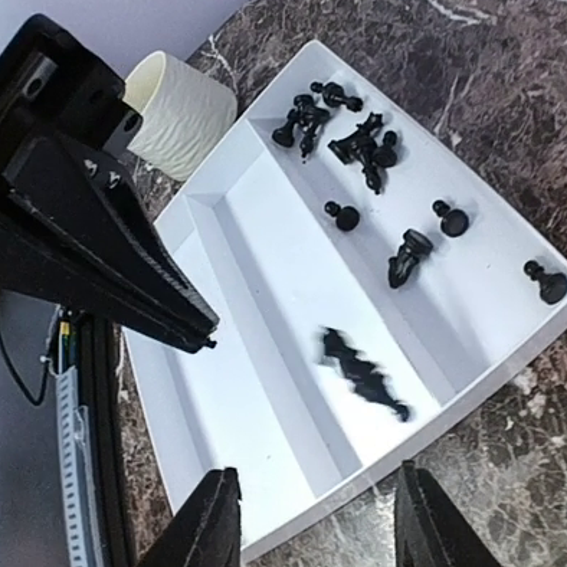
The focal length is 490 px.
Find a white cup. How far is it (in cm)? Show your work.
Location: (187, 110)
Endpoints: (143, 157), (197, 72)
Size in pixels = √((197 - 143)² + (157 - 72)²) = 101 px
Actual size ≈ 8.8 cm
Distance = focal length · actual size / size in pixels = 490 · 8.8 / 101 = 42.7 cm
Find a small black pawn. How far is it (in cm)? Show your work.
Location: (455, 222)
Endpoints: (434, 202), (464, 232)
Size in pixels = √((464 - 434)² + (232 - 202)²) = 42 px
Actual size ≈ 2.3 cm
Distance = focal length · actual size / size in pixels = 490 · 2.3 / 42 = 26.8 cm
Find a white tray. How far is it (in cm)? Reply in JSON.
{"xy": [251, 405], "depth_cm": 30.8}
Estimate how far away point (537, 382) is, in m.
0.207
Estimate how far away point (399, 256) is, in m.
0.264
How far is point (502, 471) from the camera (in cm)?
20.1
